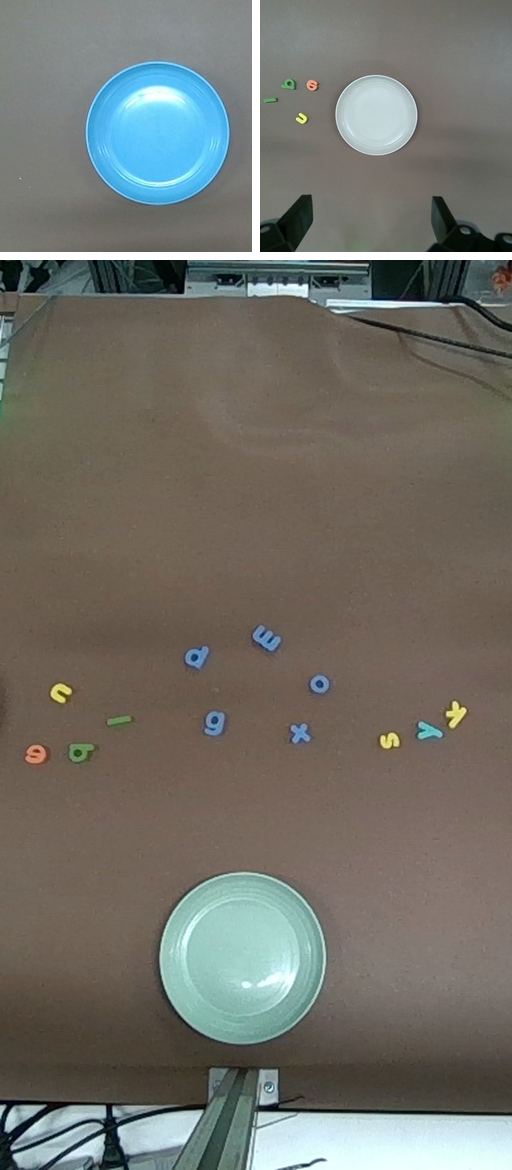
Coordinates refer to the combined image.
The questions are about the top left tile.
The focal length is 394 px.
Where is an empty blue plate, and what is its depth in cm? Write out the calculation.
Pixel: (157, 133)
Opposite edges: (85, 133), (229, 133)
Span in pixels = 229 - 85 = 144 px
Real span ≈ 19.9 cm
Distance = focal length * real span / span in pixels = 394 * 19.9 / 144 = 54.4 cm
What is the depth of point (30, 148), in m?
0.566
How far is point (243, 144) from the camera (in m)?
0.570
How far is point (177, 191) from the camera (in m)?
0.561
